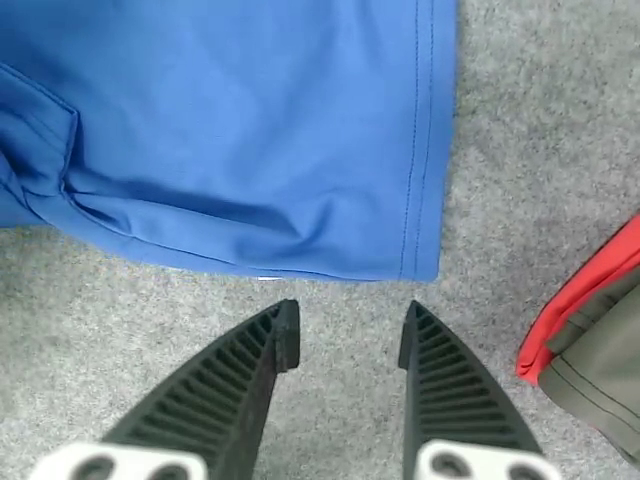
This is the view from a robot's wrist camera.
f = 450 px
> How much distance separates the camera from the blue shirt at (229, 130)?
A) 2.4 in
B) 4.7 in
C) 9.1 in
C
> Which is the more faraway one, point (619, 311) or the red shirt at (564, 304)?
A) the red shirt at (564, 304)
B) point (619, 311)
A
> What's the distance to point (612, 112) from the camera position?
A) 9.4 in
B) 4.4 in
A
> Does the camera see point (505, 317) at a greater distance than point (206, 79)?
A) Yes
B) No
A
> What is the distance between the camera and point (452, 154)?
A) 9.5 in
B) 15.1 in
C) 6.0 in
A
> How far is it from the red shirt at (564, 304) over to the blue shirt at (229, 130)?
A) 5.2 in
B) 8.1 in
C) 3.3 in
B
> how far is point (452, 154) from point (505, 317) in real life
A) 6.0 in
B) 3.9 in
B
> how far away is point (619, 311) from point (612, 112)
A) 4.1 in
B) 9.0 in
A
